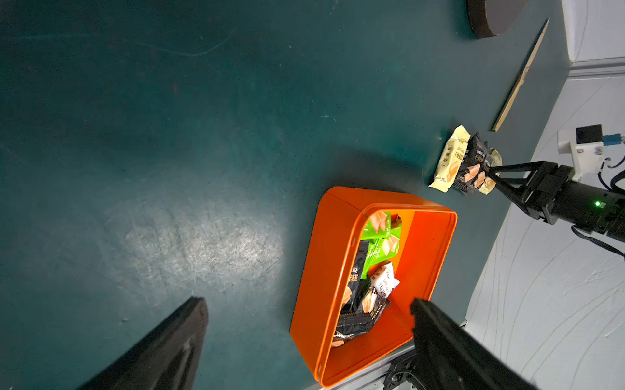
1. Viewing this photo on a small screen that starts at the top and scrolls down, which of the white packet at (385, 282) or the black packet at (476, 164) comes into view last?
The white packet
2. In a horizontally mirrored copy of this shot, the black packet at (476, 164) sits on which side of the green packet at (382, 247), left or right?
Left
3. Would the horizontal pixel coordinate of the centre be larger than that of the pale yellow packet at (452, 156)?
No
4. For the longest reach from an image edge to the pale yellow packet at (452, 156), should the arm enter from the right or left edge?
Left
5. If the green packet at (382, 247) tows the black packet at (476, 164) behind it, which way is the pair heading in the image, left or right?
Left
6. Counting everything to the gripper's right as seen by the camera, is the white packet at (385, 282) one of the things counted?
Yes
